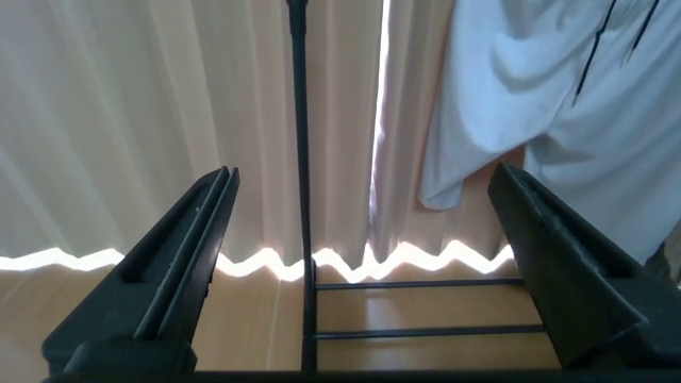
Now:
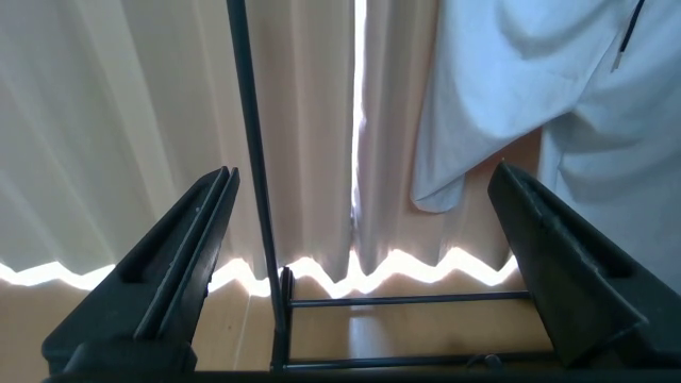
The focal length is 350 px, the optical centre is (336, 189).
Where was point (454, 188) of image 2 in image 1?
[455, 191]
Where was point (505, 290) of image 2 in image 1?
[497, 277]
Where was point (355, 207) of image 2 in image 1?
[372, 206]
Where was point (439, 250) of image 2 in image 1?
[441, 242]
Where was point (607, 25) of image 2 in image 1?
[569, 72]
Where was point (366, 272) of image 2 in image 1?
[379, 261]
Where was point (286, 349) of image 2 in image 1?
[314, 323]
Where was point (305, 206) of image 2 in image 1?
[329, 204]
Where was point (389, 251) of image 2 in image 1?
[399, 243]
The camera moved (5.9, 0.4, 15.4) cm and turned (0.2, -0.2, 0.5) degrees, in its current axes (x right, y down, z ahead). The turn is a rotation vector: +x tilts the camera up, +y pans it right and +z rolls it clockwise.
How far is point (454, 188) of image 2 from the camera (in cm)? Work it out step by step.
Same point in image 1: (455, 191)
Lens distortion: small
Corrected for the turn = (455, 191) rotated by (-0.2, 0.2, -0.5) degrees = (456, 191)
Disparity in y = 191 - 188 = 3 px, too small to triangulate
Depth by eye ≈ 74.8 cm
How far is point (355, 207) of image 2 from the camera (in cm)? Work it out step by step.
Same point in image 1: (372, 206)
Lens distortion: small
Corrected for the turn = (372, 206) rotated by (-0.2, 0.2, -0.5) degrees = (373, 207)
Disparity in x = 373 - 355 = 18 px
Pixels from centre = 373 - 336 = 37 px
Depth = (focal length × move right - pixels from centre × move ahead) / disparity = (350 × 5.9 - 37 × 15.4) / 18 = (2065 - 569.8) / 18 = 1495.2 / 18 = 83.1 cm
